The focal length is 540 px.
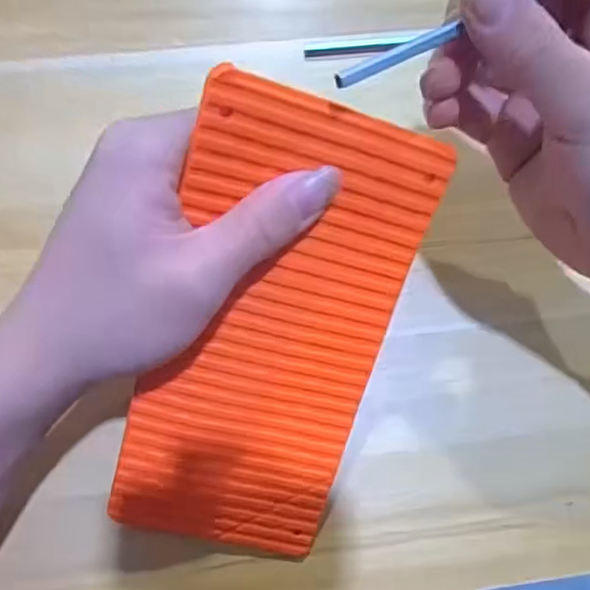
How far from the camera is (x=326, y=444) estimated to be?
24.1cm

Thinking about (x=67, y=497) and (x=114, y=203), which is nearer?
(x=114, y=203)

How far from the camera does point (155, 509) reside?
23.7cm

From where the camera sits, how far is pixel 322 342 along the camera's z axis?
23.1 centimetres

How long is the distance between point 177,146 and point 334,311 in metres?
0.09

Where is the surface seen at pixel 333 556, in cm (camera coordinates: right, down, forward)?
(1.9, 13.1, 25.4)

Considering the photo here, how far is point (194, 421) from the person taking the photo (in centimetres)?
22.9

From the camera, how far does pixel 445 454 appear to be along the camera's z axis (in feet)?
0.88

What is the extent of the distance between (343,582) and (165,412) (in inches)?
4.87

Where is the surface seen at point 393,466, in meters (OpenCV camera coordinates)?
(0.050, 0.088, 0.266)

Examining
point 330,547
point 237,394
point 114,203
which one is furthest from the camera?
point 330,547

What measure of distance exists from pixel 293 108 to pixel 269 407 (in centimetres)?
12.0

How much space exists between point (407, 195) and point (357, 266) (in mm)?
34

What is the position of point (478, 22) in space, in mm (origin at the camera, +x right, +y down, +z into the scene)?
(60, -88, 192)

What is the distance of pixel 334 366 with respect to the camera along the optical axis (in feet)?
0.77

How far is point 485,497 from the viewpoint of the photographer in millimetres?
268

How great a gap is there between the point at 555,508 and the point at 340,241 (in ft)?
0.60

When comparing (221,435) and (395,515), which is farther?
(395,515)

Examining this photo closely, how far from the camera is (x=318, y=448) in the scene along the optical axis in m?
0.24

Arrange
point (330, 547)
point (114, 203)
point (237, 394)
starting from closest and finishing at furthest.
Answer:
1. point (114, 203)
2. point (237, 394)
3. point (330, 547)

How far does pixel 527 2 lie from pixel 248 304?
0.14 m

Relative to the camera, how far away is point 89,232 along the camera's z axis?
184mm
